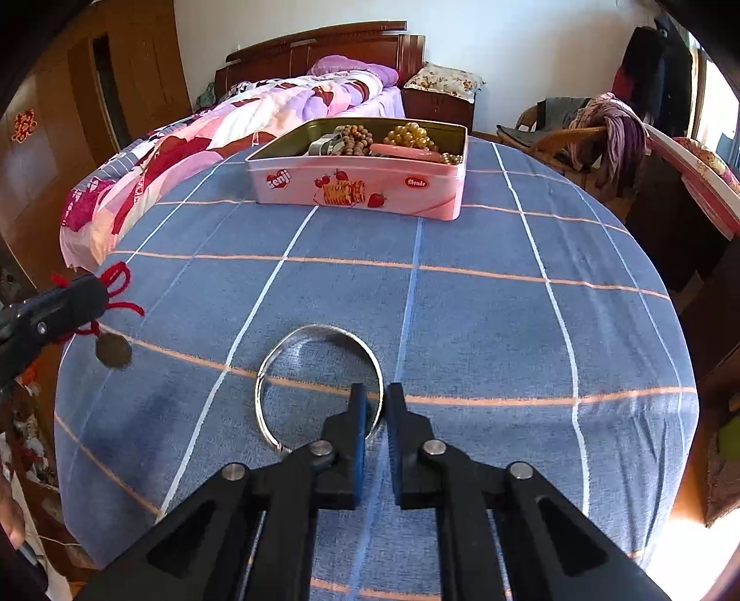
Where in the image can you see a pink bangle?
[403,151]

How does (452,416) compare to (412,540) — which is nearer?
(412,540)

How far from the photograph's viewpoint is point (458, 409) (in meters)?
0.12

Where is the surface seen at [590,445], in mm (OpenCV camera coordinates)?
(102, 60, 94)

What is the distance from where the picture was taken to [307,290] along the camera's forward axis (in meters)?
0.17

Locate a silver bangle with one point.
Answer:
[319,331]

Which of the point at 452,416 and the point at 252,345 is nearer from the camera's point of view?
the point at 452,416

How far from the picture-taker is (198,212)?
24.5 cm

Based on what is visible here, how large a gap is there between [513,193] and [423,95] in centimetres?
191.4

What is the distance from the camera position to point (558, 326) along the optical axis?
0.14 metres

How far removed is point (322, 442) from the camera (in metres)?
0.08

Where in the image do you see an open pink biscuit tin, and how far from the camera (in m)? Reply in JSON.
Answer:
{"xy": [361, 190], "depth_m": 0.211}

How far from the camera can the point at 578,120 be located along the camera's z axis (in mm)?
653

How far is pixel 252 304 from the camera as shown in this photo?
0.17m

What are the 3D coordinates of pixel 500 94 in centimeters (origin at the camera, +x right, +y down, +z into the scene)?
(99.4, -176.0, 153.8)

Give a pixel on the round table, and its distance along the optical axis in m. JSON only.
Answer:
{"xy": [486, 296], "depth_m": 0.160}

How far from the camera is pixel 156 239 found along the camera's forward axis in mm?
221

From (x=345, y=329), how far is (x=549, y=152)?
1142 mm

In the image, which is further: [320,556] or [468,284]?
[468,284]

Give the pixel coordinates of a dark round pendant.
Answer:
(114,354)

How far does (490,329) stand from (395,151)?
19.8cm

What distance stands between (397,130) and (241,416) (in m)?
0.30
